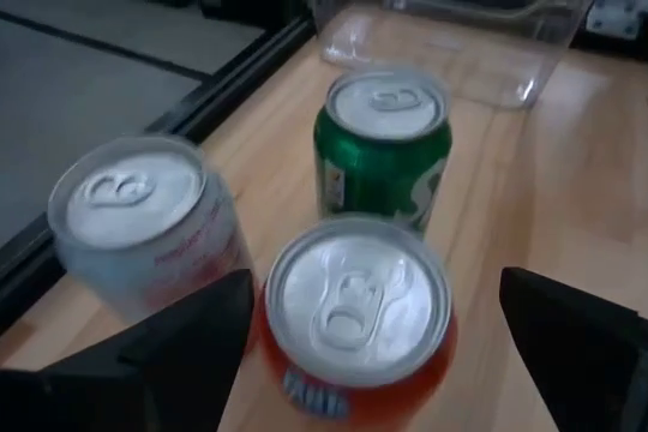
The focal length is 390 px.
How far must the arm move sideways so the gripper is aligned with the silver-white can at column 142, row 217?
About 3.0 in to the left, I think.
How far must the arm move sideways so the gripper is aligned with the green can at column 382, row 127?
About 0.3 in to the right, I think.
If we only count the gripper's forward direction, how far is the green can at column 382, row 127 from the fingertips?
2.6 in or so.
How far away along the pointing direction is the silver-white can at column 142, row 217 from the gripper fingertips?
1.0 in ahead.
